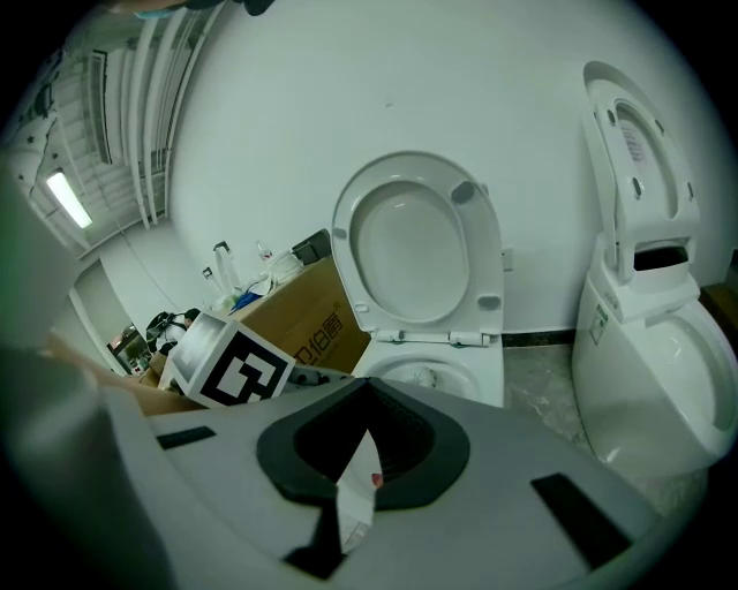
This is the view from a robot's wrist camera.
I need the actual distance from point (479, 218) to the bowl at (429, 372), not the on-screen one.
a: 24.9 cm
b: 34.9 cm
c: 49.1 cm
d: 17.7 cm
b: 34.9 cm

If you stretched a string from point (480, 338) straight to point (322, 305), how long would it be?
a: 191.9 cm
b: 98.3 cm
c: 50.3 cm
c: 50.3 cm

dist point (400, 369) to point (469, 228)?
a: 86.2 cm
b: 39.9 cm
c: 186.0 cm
b: 39.9 cm

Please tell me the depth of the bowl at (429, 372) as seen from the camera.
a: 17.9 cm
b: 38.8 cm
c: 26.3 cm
b: 38.8 cm

